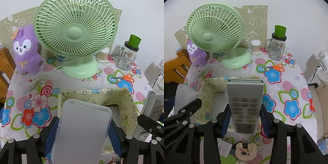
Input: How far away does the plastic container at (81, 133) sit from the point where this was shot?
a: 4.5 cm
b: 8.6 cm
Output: b
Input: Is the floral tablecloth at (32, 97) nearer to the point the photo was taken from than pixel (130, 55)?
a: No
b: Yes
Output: b
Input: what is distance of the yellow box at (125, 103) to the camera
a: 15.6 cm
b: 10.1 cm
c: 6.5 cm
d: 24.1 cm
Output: d
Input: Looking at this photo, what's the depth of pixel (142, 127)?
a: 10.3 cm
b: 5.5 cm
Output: a
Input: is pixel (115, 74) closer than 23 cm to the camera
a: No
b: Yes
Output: a
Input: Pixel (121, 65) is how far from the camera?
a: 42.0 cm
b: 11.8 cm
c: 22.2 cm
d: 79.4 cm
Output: a
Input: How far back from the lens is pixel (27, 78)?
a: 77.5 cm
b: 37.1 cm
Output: b
